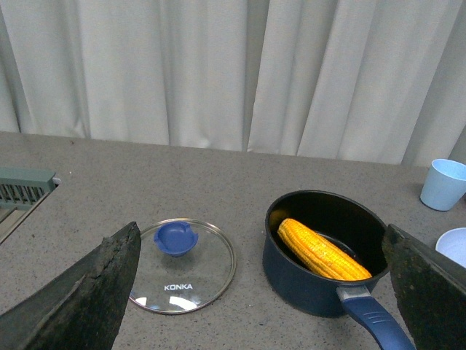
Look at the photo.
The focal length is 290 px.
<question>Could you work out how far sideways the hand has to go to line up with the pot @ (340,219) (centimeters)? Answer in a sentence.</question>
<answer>To be in line with the pot @ (340,219), the fingertips should slide 15.9 cm to the right.</answer>
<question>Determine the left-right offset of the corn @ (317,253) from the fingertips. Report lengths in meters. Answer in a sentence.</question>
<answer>The left/right displacement of the corn @ (317,253) relative to the tool tip is 0.103 m to the right.</answer>
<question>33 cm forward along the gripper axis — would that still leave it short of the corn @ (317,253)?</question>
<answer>no</answer>
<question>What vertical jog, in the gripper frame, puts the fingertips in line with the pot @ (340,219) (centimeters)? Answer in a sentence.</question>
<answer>The up/down move of the end effector in its own frame that lines it up with the pot @ (340,219) is 21.3 cm down.</answer>
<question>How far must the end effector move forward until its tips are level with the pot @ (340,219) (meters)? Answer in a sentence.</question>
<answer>Measured along the approach axis, the fingertips are short of the pot @ (340,219) by 0.282 m.</answer>
